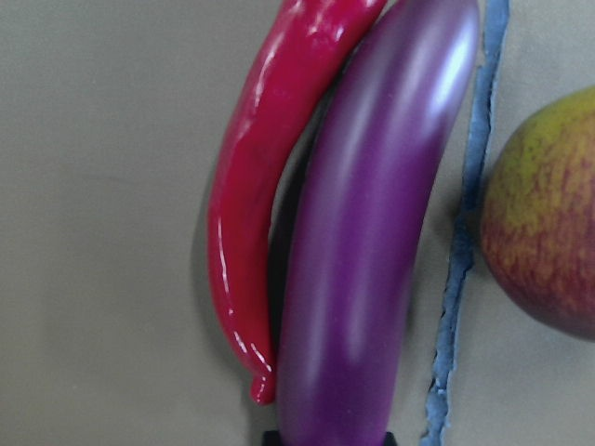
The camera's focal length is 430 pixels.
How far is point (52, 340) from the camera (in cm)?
16.9
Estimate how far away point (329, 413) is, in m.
0.14
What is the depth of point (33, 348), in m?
0.17
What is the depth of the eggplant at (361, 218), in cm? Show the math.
True size: about 4.0 cm
Edge pixels: (299, 203), (419, 232)
Size in pixels = sqrt((419 - 299)^2 + (232 - 203)^2) = 123 px
Depth = focal length * true size / size in pixels = 430 * 4.0 / 123 = 14.0 cm
